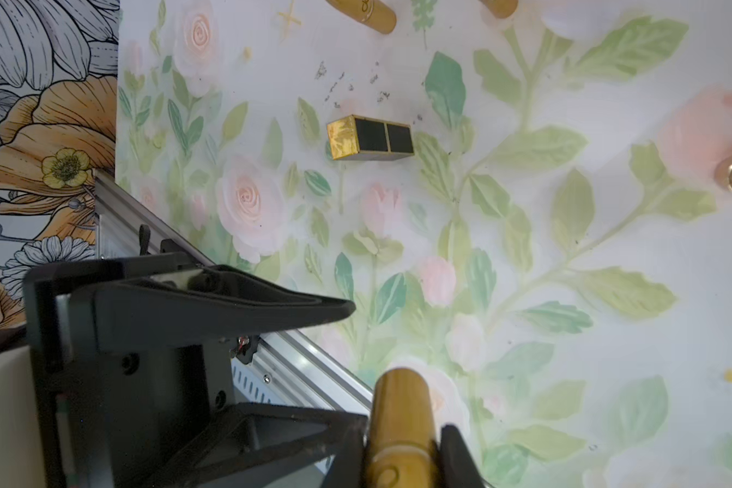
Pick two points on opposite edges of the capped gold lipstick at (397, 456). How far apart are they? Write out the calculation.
Physical size ≈ 1.6 cm
Endpoints: (366, 456), (435, 456)
Size in pixels = 435 - 366 = 69 px
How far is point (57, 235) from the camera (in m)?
0.574
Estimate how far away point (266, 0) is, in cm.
35.3
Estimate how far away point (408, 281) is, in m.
0.316
